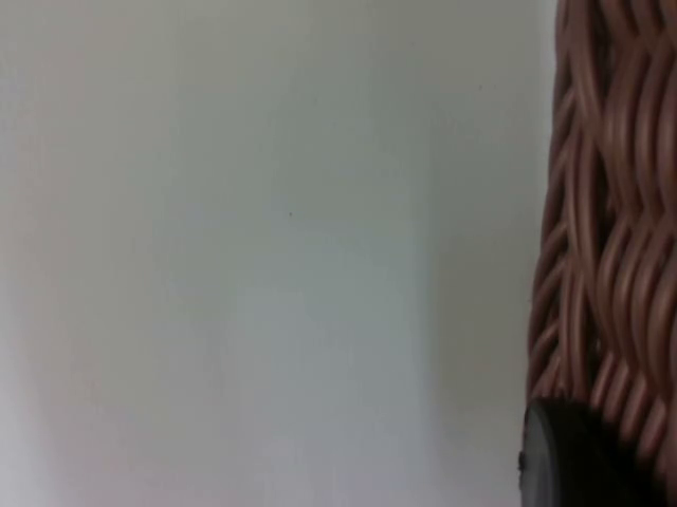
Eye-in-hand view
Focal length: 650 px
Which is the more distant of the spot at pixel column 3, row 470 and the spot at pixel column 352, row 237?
spot at pixel column 352, row 237
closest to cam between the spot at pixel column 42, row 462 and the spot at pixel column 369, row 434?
spot at pixel column 42, row 462
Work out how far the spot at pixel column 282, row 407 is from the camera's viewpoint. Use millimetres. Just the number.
251
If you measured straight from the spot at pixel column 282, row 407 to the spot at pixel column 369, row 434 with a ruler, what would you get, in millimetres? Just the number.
42
